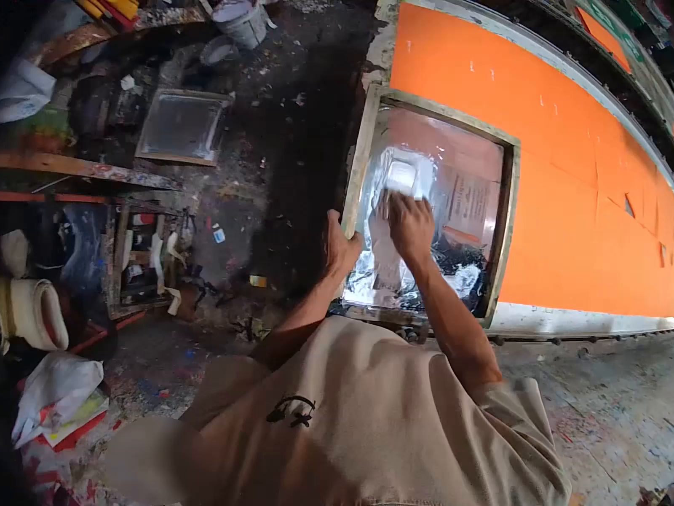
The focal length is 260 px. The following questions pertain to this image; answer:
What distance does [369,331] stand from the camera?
43.4 centimetres

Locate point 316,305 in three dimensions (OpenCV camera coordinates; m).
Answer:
(-0.038, 0.095, 0.467)

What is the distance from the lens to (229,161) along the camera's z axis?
4.470 ft

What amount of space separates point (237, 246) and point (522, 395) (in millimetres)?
1440

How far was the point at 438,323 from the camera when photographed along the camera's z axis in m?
0.423

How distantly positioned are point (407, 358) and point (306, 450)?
0.215 meters

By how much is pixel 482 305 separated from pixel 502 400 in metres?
0.452

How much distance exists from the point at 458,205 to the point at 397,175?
0.182m

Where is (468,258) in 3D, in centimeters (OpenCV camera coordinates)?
(35.2, 1.3, 63.1)

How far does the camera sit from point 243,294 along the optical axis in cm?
143.5

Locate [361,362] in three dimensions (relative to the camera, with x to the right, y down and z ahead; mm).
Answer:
(31, 141, 313)

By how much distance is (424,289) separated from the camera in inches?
18.39

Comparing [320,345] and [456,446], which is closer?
[456,446]

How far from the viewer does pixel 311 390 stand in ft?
0.798

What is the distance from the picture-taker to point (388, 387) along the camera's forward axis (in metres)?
0.256

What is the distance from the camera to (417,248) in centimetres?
48.5

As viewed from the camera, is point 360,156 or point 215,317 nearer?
point 360,156

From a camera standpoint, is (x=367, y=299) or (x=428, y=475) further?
(x=367, y=299)

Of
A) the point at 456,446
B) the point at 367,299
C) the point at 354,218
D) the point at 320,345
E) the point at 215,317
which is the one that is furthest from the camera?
the point at 215,317

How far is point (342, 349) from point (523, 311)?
0.657 meters

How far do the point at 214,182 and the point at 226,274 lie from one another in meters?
0.546

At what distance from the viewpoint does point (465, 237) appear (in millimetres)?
624

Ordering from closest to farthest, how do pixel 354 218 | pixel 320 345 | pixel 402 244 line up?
pixel 320 345 → pixel 402 244 → pixel 354 218
